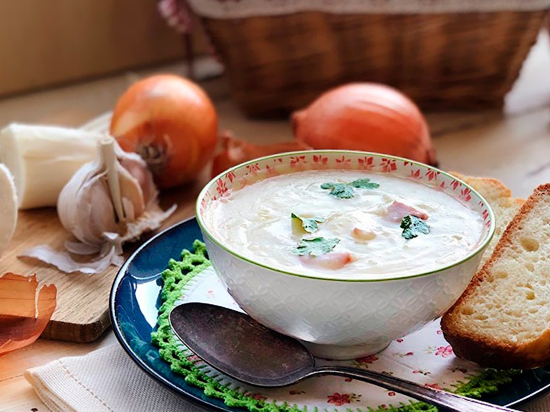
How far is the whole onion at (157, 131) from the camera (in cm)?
91.1
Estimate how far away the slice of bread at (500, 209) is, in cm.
77.7
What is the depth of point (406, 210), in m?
0.716
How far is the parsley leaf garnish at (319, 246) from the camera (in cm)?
68.9
